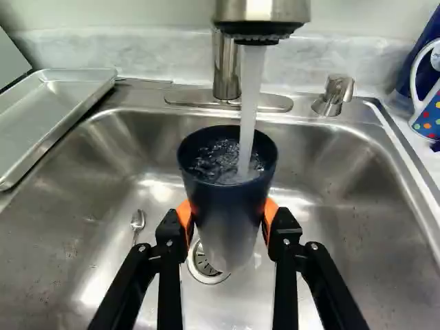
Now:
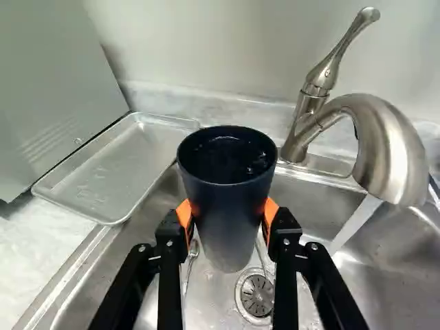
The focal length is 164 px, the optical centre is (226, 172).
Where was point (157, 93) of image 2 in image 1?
[60, 39]
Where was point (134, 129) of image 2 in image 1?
[41, 91]
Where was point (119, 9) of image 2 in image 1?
out of view
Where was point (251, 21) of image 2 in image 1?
out of view
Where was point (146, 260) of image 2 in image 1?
on the gripper
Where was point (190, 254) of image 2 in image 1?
[135, 227]
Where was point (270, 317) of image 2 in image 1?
[225, 274]
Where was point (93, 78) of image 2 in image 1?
out of view
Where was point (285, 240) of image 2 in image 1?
on the gripper
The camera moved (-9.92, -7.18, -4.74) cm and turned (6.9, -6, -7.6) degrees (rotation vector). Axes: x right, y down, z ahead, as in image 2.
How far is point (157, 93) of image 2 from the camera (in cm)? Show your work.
Same point in image 1: (60, 39)
Lens distortion: too large to triangulate
Estimated depth ≈ 47.0 cm
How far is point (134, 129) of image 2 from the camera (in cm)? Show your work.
Same point in image 1: (41, 91)
Lens distortion: too large to triangulate
Estimated depth ≈ 48.8 cm
